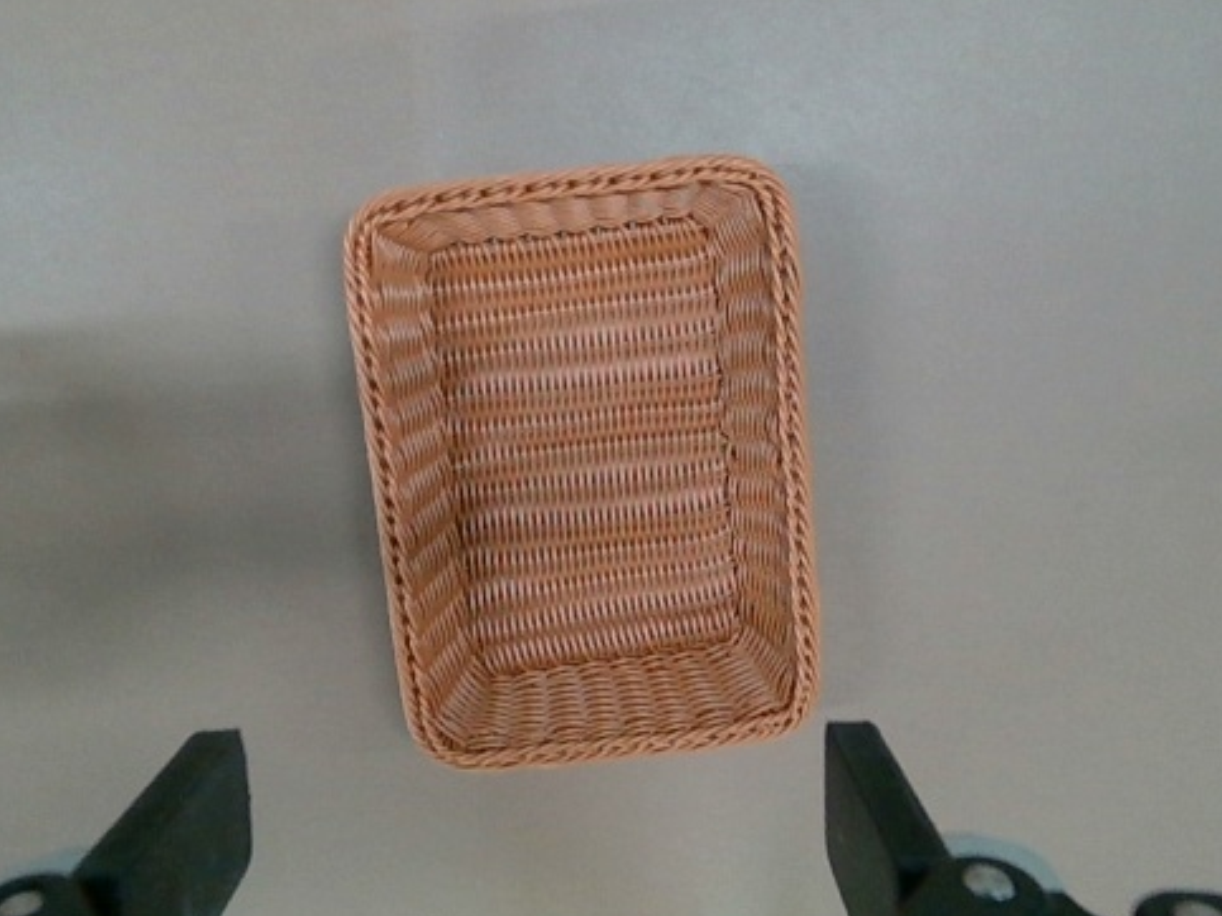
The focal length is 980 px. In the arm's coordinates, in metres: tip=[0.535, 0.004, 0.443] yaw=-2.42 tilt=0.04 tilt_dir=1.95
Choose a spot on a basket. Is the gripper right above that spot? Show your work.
Basket: at (578, 337)
Spot straight below the gripper: (588, 370)
Offset right in the picture ≈ -0.006 m
Offset up in the picture ≈ 0.020 m
Picture right, in the arm's axes = (cos(yaw), sin(yaw)) = (cos(-2.42), sin(-2.42)) = (-0.751, -0.661)
Picture up, in the arm's axes = (-sin(yaw), cos(yaw)) = (0.661, -0.751)
Move = offset right · picture right + offset up · picture up = -0.006 · (-0.751, -0.661) + 0.020 · (0.661, -0.751) = (0.018, -0.011) m
New position = tip + move = (0.535, 0.004) + (0.018, -0.011) = (0.553, -0.007) m
Distance to move = √(0.018² + (-0.011)²) = 0.021 m
Lined up (within 0.02 m)? 0.021 ≥ 0.02, so no
